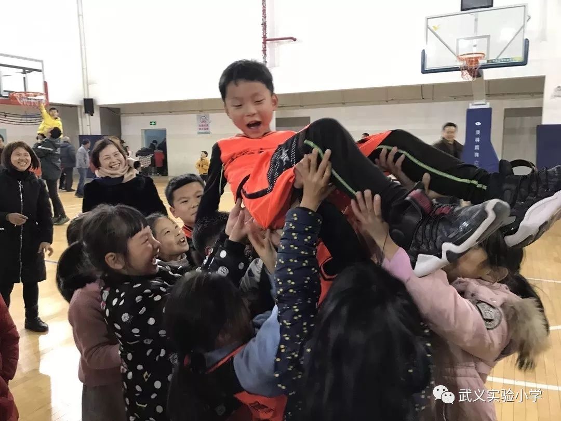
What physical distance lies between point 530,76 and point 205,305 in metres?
8.66

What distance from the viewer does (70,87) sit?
488 inches

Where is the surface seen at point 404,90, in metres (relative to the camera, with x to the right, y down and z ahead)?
(2.96, -2.86, 10.12)

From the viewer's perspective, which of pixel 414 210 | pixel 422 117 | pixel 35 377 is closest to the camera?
pixel 414 210

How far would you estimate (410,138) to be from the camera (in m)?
1.20

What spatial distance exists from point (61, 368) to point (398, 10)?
28.6ft

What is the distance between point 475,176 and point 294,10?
32.1 feet

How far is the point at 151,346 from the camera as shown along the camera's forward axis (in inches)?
51.2

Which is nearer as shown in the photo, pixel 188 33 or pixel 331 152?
pixel 331 152

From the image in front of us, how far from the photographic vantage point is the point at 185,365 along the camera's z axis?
40.9 inches

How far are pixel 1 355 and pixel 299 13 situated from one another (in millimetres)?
9729

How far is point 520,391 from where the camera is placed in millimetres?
2371

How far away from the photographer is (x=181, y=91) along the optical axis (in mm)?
11398

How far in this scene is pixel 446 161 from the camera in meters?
1.14

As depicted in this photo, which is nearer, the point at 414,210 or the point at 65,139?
the point at 414,210

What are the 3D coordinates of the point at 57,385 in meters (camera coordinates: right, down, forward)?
(-1.32, 1.04, 2.53)

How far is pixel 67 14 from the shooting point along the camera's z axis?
12.0 m

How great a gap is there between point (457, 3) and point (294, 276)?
9.00 m

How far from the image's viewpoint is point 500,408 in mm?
2225

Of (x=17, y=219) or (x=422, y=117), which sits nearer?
(x=17, y=219)

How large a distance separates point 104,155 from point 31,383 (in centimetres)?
143

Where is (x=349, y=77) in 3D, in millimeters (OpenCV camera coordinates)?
(1522, -2912, 9328)

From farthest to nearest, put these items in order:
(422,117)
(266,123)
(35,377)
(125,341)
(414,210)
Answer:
1. (422,117)
2. (35,377)
3. (266,123)
4. (125,341)
5. (414,210)
